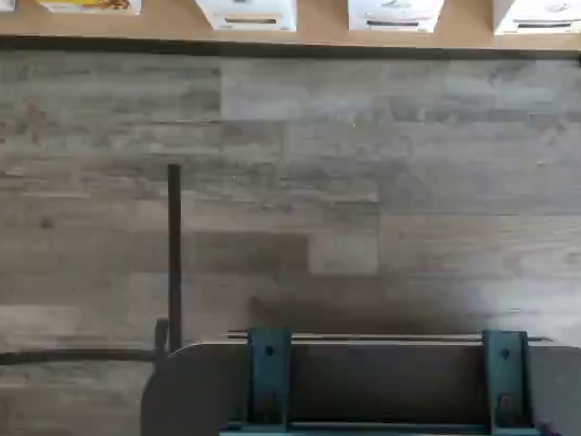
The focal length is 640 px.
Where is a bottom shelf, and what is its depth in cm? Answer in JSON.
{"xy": [320, 32], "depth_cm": 92.6}
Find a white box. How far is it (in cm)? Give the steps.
Pixel: (253, 2)
Edges: (197, 5), (295, 5)
Size in the image = 295 - 197 = 98 px
True size ≈ 12.7 cm
Distance from the camera = focal length · true size / size in the image = 640 · 12.7 / 98 = 82.9 cm
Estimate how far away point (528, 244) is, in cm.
98.7
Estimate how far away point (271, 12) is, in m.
0.856
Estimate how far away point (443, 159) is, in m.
0.991
